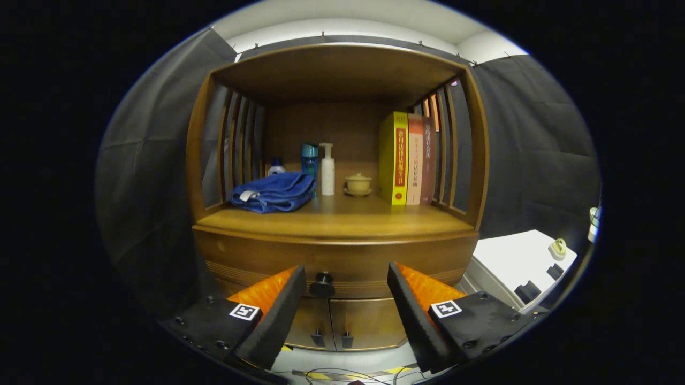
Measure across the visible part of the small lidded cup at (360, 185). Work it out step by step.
Actual size ≈ 8.9 cm
Opposite edges: (343, 185), (371, 185)
Size in the image = 371 - 343 = 28 px
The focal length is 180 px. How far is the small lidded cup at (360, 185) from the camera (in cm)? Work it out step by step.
Distance = focal length · actual size / size in the image = 180 · 8.9 / 28 = 57.2 cm
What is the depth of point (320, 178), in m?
0.612
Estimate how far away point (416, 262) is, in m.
0.275
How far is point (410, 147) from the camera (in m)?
0.438
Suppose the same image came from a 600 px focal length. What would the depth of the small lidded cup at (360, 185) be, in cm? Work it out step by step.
Distance = focal length · actual size / size in the image = 600 · 8.9 / 28 = 190.7 cm
